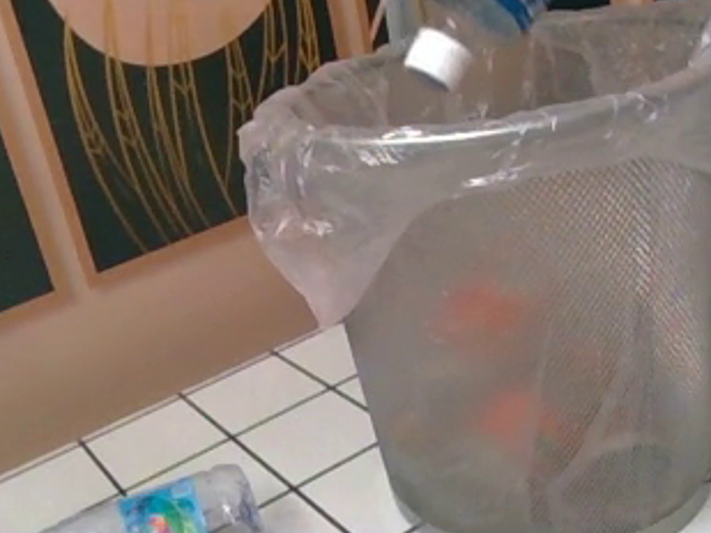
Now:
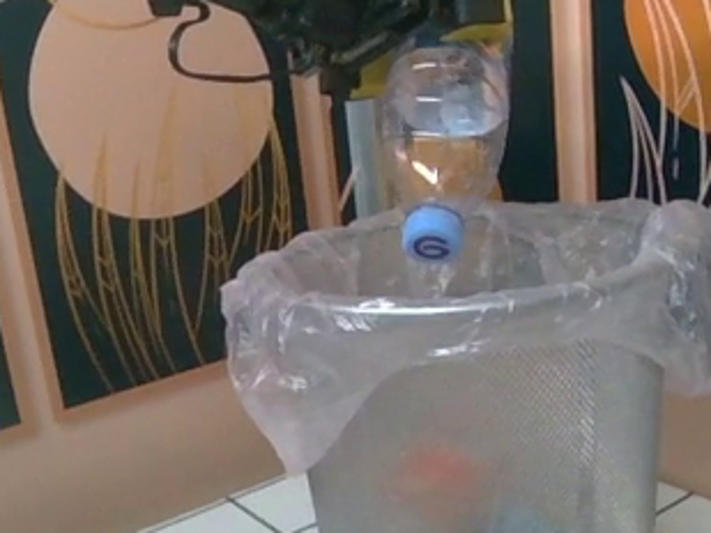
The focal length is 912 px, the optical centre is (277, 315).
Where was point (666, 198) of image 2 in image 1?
out of view
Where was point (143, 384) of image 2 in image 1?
[177, 241]
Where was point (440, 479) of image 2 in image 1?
[482, 320]
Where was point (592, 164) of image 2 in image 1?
out of view
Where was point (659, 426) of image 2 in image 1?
out of view
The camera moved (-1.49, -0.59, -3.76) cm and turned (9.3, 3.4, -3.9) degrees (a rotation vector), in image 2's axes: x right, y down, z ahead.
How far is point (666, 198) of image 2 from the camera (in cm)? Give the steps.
Same point in image 1: out of view, so can't triangulate
Estimated depth: about 74.7 cm
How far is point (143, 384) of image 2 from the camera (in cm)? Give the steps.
Same point in image 1: (177, 241)
Lens distortion: small
With the camera's turn undone = (177, 241) rotated by (-9.3, -3.4, 3.9) degrees = (122, 381)
Shift in x = 122 - 143 = -21 px
Pixels from centre = 122 - 277 = -155 px
Depth = (focal length * move right - pixels from centre * move ahead) / shift = (912 * (-1.49) - (-155) * (-3.76)) / (-21) = (-1358.88 - 582.8) / (-21) = -1941.68 / (-21) = 92.5 cm
